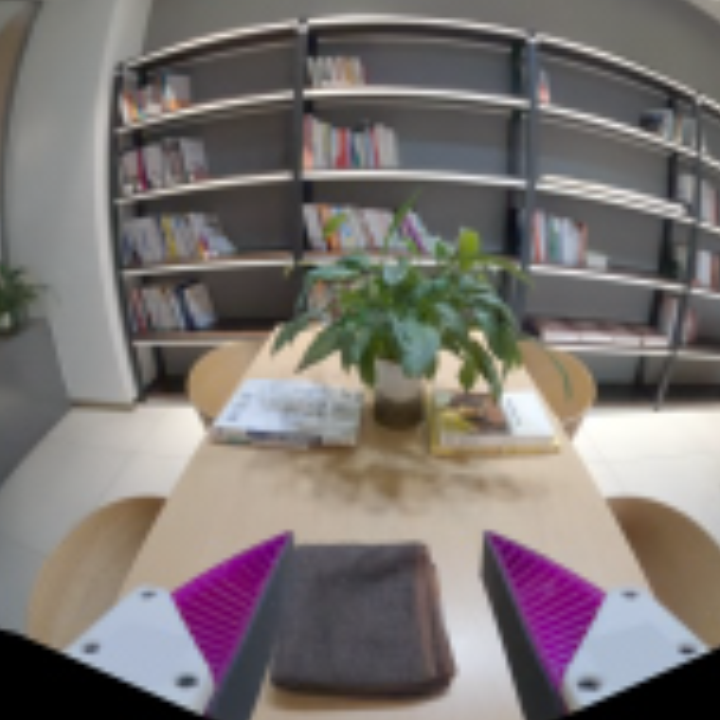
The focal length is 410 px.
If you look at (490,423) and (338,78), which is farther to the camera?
(338,78)

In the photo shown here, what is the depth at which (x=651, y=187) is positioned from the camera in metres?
1.810

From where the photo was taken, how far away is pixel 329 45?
167.7 cm

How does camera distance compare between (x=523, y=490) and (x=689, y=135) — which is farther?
(x=689, y=135)

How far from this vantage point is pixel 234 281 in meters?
2.265

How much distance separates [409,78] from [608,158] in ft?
3.818

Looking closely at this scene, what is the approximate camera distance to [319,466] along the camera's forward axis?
2.136 ft

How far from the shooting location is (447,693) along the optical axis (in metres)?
0.301

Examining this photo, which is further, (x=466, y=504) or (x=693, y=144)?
(x=693, y=144)

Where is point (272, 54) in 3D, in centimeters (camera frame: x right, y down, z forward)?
(-48.9, -161.8, 170.2)

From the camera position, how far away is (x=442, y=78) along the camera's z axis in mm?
1720

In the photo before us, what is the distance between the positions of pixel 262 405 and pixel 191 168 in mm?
1699

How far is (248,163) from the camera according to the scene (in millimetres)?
1978

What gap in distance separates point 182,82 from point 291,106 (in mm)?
650

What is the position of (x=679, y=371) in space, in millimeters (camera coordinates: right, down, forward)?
(2274, 57, 2310)

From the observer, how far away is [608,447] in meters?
1.863

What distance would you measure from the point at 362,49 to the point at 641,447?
2.575 metres

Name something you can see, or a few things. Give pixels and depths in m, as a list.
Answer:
- light wooden table [386, 485]: 0.608 m
- dark grey towel [362, 613]: 0.364 m
- potted green plant [414, 310]: 0.624 m
